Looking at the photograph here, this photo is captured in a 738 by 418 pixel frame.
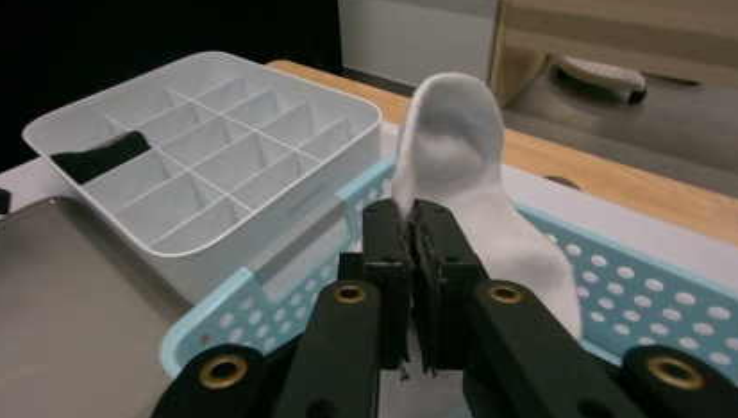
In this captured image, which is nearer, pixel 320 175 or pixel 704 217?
pixel 320 175

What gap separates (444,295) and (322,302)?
2.3 cm

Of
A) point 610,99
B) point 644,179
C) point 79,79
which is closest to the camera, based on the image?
point 644,179

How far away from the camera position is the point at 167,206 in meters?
0.354

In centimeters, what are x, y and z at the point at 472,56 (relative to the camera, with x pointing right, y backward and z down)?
(38.4, -143.3, -56.7)

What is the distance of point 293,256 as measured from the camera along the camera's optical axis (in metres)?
0.250

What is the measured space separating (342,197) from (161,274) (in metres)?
0.148

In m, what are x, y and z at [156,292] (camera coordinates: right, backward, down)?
(-0.178, -0.324, 0.070)

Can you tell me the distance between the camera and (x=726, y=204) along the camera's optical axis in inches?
15.05

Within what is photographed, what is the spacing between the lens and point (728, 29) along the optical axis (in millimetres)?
1018

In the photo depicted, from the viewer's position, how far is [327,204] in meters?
0.270

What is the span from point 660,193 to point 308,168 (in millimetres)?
361

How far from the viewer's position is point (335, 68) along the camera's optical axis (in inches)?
67.34

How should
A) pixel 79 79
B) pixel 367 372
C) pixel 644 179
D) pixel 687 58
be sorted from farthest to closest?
pixel 687 58 > pixel 79 79 > pixel 644 179 > pixel 367 372

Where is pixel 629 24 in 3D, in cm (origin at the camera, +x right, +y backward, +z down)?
(77.0, -113.5, -54.7)

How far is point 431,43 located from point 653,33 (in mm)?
701

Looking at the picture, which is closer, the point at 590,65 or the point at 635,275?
the point at 635,275

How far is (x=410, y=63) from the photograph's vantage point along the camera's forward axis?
1.584 m

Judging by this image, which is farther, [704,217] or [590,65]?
[590,65]

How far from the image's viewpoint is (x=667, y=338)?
23.4 centimetres

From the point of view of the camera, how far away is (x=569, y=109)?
62.72 inches

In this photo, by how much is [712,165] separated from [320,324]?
168.5 cm

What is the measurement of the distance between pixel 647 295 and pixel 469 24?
1.351m
